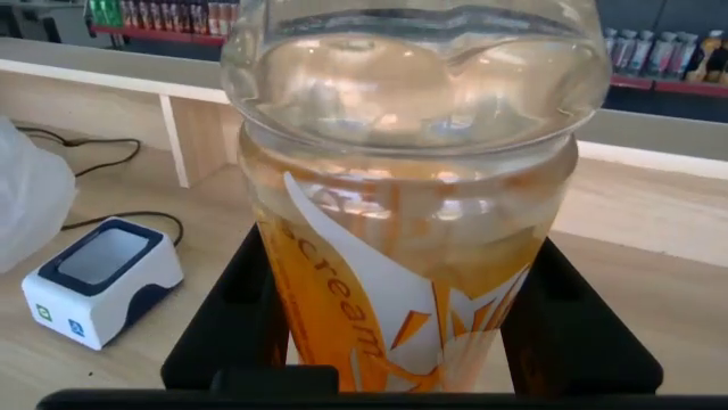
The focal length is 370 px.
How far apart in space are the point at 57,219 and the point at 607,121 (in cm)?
67.4

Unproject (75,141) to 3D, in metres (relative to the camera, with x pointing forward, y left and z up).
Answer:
(0.719, 0.558, 0.120)

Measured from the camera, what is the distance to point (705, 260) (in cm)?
47.2

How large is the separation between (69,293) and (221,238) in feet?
0.567

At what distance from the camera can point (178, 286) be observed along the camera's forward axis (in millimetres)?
408

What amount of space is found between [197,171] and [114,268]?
27.2 centimetres

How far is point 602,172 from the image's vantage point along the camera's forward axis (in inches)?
17.59

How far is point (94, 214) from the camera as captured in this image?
1.719 feet

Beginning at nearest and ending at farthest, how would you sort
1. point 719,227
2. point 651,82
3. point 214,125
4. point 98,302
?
point 98,302, point 719,227, point 214,125, point 651,82

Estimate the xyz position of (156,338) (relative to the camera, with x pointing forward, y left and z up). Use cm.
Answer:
(35.0, 19.5, -12.8)

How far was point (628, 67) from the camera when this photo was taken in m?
1.540

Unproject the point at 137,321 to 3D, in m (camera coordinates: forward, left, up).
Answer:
(0.366, 0.223, -0.117)

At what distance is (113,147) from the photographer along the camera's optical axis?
0.702 meters

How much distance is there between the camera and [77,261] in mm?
350

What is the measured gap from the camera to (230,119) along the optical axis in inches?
23.41

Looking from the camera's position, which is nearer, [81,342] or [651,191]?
[81,342]

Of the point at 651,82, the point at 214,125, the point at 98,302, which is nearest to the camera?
the point at 98,302

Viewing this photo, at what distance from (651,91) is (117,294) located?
6.848ft

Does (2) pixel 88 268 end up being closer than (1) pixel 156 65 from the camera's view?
Yes

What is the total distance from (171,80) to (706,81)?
1.962 m

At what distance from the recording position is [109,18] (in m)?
2.091

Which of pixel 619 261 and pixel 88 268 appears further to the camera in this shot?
pixel 619 261

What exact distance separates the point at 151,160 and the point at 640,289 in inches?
29.72
